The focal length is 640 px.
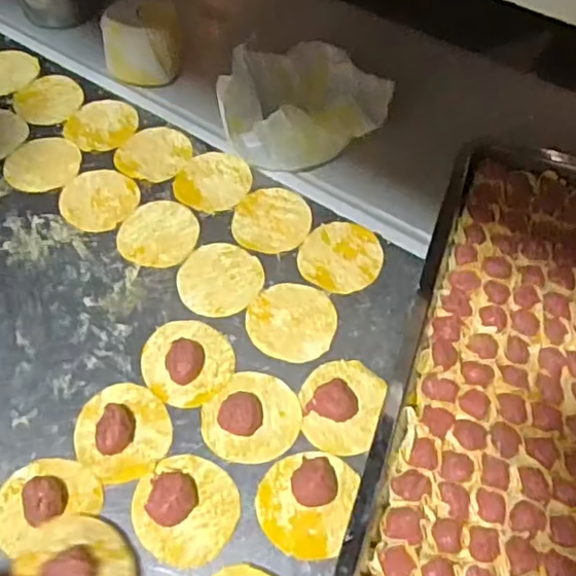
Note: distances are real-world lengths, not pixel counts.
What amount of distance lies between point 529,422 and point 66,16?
75.8 centimetres

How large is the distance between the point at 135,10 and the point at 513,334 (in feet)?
1.819

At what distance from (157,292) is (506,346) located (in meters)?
0.325

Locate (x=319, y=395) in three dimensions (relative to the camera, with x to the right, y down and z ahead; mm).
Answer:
(26, 91, 553)

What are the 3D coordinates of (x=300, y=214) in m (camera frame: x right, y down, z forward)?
(0.013, -0.078, 0.681)

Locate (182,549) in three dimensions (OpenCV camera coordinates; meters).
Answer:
(-0.082, 0.202, 0.501)

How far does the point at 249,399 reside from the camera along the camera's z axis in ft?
1.830

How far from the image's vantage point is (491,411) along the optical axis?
53.7cm

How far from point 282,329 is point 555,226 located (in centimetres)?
28.8

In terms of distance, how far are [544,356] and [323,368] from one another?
0.190m

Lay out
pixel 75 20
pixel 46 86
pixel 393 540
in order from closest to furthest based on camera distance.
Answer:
pixel 393 540
pixel 46 86
pixel 75 20

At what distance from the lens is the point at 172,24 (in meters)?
0.786

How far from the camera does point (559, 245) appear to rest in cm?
62.9

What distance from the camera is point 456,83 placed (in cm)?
87.4

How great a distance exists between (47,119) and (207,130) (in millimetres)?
193

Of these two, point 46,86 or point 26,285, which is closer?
point 26,285

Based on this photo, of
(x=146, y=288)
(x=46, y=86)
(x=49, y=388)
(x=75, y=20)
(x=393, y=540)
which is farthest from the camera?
(x=75, y=20)

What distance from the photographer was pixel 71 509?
51.0 cm

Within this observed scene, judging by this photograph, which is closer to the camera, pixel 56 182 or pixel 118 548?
pixel 118 548

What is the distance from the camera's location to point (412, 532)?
486 mm

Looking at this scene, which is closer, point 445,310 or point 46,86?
point 445,310

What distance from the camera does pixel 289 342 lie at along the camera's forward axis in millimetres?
599

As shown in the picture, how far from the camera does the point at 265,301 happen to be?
622 millimetres
